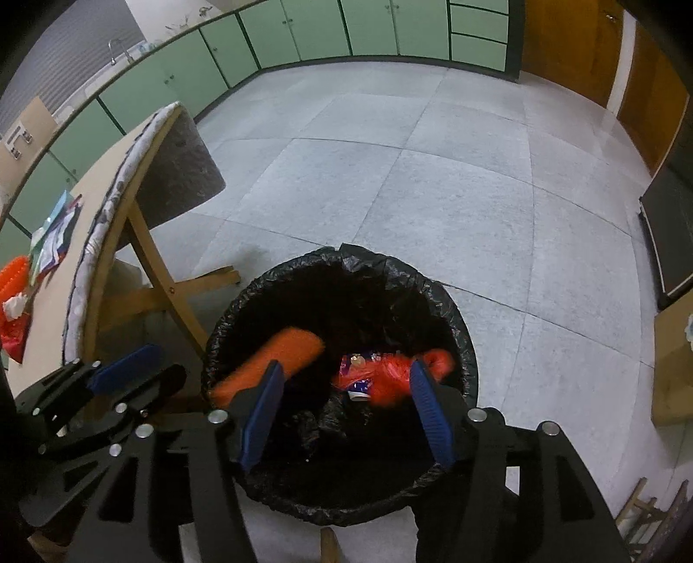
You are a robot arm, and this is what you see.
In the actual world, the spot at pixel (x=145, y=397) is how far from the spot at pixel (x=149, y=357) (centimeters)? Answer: Approximately 5.2 cm.
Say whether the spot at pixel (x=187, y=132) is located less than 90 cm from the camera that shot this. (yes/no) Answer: Yes.
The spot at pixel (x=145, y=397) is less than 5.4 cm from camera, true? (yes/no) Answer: No.
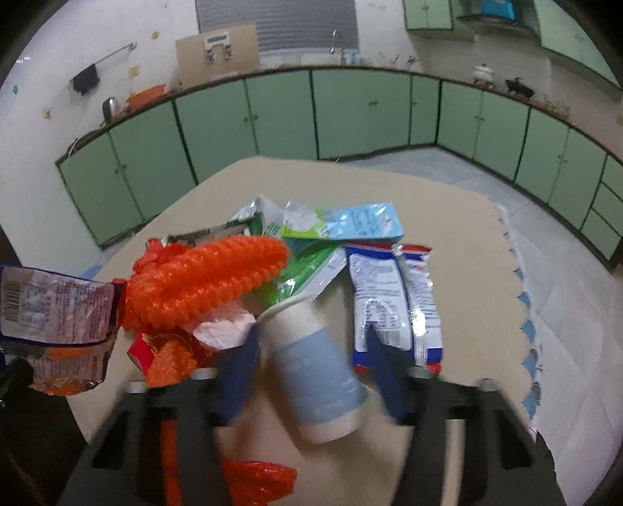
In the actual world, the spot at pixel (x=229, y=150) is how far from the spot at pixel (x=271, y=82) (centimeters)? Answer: Approximately 52.1 cm.
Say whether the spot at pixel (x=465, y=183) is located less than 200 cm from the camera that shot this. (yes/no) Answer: Yes.
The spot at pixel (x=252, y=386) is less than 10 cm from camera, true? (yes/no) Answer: No.
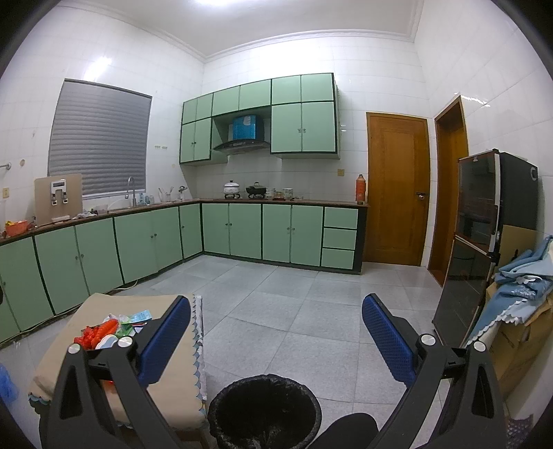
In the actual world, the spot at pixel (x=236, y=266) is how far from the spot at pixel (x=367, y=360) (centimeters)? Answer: Approximately 190.5 cm.
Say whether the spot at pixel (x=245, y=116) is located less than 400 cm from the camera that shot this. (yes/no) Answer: Yes.
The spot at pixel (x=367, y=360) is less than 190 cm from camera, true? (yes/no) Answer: Yes.
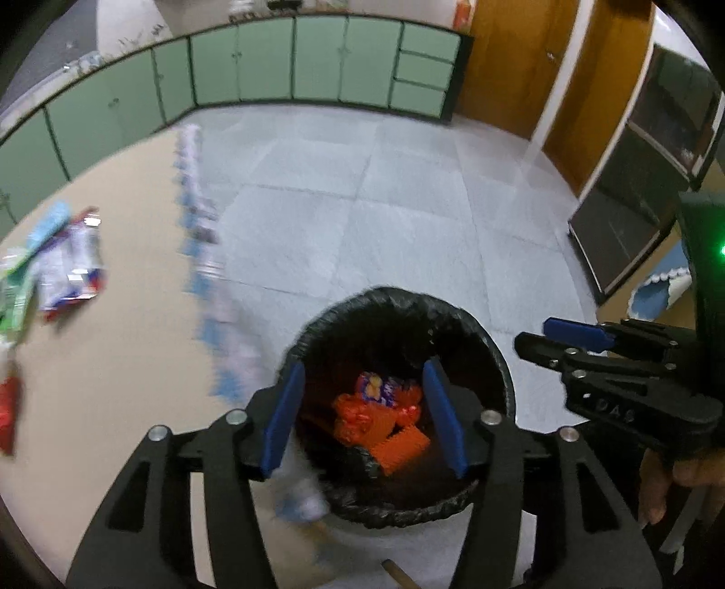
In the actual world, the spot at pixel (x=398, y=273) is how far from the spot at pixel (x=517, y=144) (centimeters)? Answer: Approximately 200.5 cm.
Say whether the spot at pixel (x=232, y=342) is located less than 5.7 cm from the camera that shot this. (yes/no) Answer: No.
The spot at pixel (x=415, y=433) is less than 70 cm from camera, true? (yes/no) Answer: Yes.
